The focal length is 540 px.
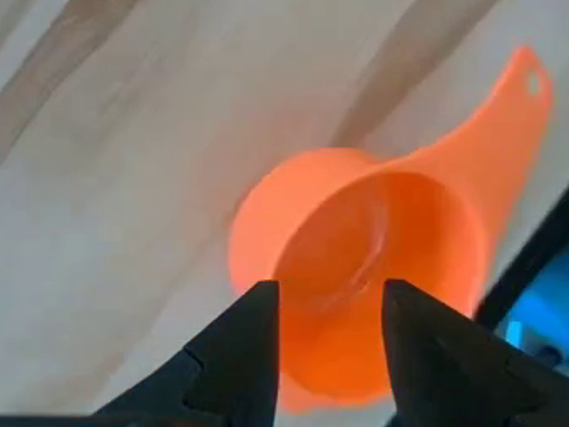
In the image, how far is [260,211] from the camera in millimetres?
191

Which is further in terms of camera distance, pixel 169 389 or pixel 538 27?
pixel 538 27

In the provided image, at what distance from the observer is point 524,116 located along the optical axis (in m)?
0.19

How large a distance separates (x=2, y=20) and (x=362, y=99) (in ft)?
0.42

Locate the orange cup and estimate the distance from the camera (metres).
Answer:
(360,268), 0.222 metres

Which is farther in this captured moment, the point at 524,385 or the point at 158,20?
the point at 158,20

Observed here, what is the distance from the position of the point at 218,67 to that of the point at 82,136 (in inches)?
2.02

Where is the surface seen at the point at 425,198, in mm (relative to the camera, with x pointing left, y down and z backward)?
(-50, -5, -191)

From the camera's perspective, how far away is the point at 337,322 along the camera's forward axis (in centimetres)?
21.6

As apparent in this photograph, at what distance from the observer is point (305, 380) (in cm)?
18.3

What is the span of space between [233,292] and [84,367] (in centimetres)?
6.3

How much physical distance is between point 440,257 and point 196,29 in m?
0.12

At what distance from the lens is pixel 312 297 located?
0.711 feet

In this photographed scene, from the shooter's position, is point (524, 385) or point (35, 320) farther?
point (35, 320)

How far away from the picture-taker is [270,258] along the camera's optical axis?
165 mm

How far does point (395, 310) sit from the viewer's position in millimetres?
95

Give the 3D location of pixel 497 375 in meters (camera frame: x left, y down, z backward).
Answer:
(-0.027, 0.020, -0.067)

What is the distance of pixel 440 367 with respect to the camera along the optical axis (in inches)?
3.01
